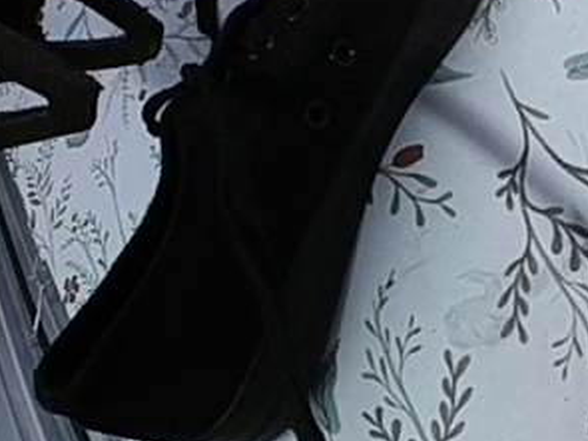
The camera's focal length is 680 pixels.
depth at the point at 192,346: 0.187 m
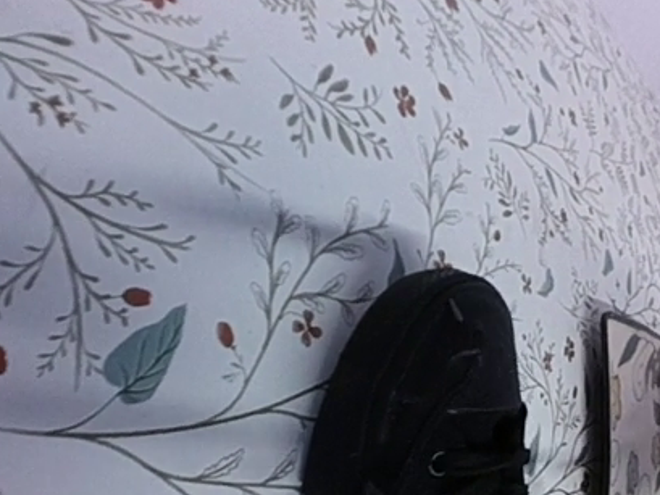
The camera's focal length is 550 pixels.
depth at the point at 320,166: 0.205 m
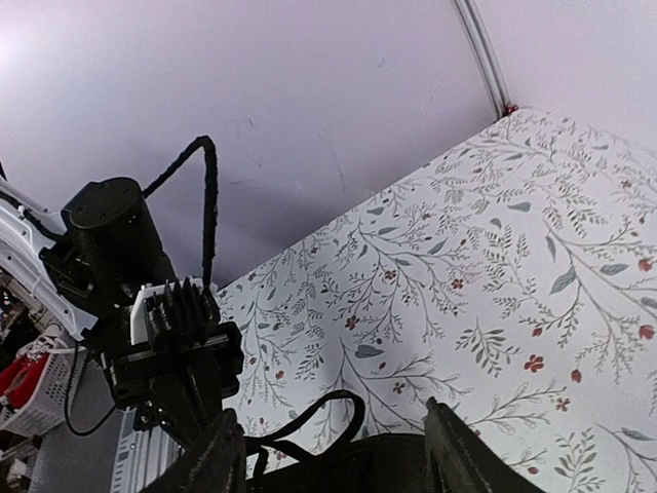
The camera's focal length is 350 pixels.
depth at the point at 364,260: 0.465 m
